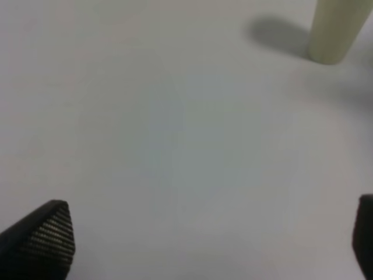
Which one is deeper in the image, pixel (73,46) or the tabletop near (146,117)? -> pixel (73,46)
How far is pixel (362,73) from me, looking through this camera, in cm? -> 41.6 cm
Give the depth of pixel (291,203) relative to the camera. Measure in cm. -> 30.4 cm
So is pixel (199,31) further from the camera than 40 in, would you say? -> no
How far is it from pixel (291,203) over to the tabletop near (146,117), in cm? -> 16.5 cm
